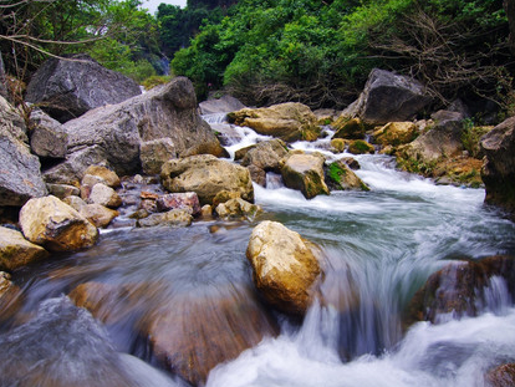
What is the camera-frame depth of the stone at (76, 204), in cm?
512.9
